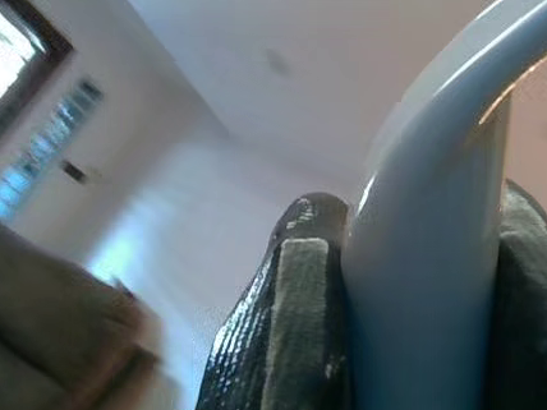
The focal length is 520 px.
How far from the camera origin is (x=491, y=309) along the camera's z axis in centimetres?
6.4

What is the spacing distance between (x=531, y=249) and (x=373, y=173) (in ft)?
0.072

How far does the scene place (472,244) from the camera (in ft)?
0.200

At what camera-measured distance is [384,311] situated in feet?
0.212

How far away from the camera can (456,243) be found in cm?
6.1

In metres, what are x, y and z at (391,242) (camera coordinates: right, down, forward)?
(0.015, 0.004, 0.062)

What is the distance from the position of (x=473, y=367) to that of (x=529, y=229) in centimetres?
2.0

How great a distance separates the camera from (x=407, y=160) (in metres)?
0.059

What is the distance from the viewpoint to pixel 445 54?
6.2 cm

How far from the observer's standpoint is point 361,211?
0.210 ft

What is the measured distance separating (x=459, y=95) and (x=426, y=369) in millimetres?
36

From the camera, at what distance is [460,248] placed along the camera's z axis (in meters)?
0.061

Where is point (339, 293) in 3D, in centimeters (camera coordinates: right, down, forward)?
(0.8, 1.1, 6.4)

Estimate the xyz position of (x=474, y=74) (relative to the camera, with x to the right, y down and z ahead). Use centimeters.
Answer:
(2.3, -1.5, 5.6)

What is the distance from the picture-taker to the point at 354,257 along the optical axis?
65 mm

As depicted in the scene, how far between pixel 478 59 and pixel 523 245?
0.024 m
